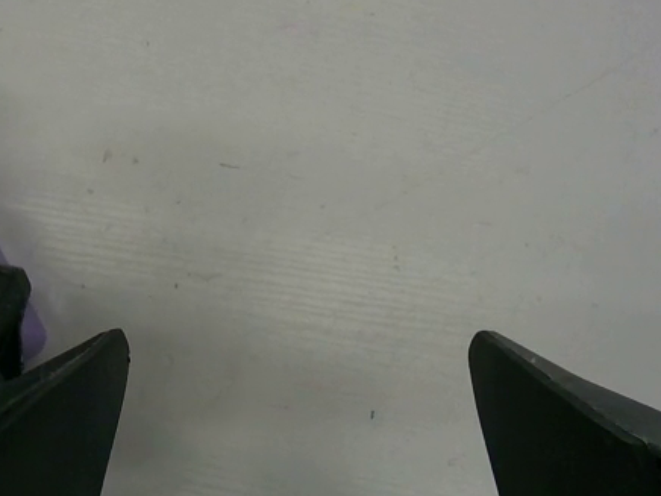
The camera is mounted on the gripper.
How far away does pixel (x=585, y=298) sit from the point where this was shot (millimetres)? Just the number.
297
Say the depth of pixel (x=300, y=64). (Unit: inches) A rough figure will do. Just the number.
12
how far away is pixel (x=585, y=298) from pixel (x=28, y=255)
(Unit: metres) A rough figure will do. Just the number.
0.28
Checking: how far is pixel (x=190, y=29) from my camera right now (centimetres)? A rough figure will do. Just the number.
32
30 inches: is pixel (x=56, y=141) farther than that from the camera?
Nope
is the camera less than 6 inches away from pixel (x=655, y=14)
Nope
